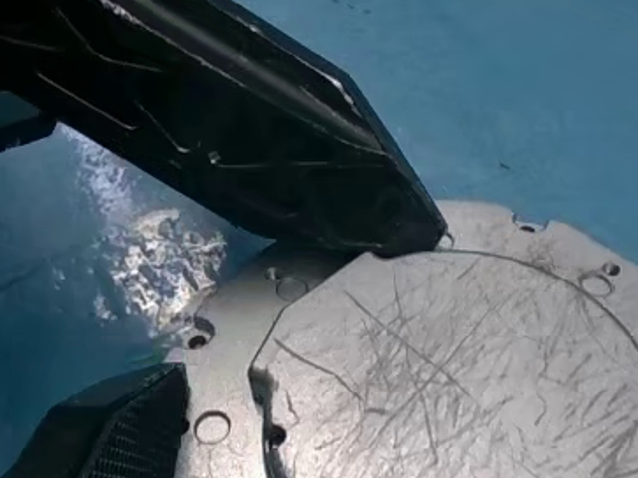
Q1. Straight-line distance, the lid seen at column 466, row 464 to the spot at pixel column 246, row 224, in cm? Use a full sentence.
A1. In the real scene, the lid seen at column 466, row 464 and the spot at pixel column 246, row 224 are separated by 5.5 cm, point to point.

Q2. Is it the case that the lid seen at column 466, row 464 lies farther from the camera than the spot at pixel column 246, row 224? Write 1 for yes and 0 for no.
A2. 0

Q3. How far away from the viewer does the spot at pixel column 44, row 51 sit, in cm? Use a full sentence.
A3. In this image, the depth of the spot at pixel column 44, row 51 is roughly 10.4 cm.

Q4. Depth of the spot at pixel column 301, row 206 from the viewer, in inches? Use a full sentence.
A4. The range from the camera to the spot at pixel column 301, row 206 is 4.6 in.

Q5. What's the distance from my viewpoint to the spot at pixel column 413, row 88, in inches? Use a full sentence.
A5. The spot at pixel column 413, row 88 appears at a camera distance of 8.5 in.

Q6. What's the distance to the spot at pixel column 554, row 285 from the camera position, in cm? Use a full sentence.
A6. The depth of the spot at pixel column 554, row 285 is 10.5 cm.

